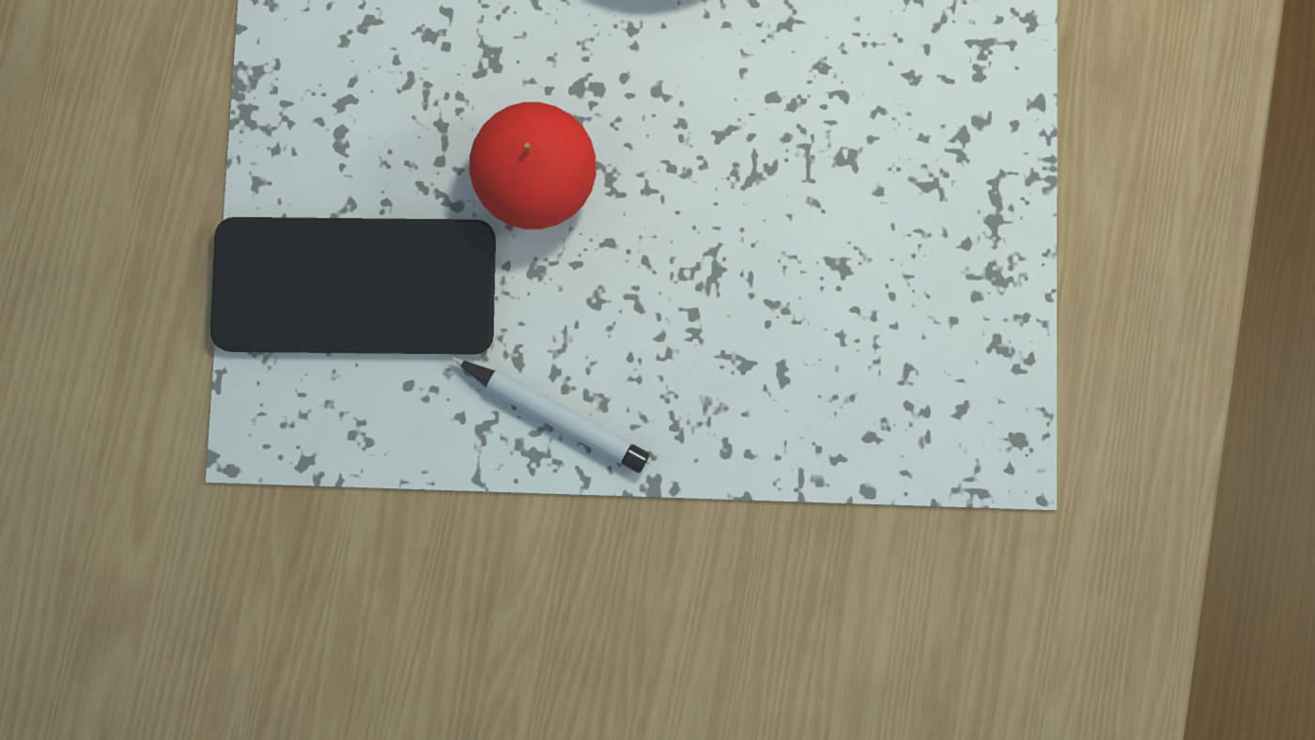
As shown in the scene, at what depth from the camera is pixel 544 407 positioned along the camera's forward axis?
32.32 inches

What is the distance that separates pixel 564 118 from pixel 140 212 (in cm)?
23.6

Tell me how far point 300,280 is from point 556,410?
151mm

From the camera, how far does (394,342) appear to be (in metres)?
0.829

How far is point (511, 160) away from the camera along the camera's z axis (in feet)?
2.589

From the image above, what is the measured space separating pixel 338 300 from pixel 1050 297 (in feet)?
1.225

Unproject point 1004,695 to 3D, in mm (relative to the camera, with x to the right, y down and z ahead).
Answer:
(178, 167, 819)

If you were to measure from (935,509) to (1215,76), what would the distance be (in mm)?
280

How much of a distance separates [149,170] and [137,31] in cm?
7.7

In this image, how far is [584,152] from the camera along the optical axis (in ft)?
2.630

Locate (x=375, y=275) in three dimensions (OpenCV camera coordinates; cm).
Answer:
(-14.7, -4.9, 83.3)

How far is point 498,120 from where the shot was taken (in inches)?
31.48

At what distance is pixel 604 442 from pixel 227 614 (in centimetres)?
21.3

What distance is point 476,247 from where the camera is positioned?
32.88 inches

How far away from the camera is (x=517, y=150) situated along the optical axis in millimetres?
789

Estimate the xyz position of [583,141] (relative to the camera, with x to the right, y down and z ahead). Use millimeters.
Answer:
(-37, -115, 804)

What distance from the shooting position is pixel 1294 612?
5.438 feet

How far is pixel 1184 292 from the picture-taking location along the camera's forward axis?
845 mm
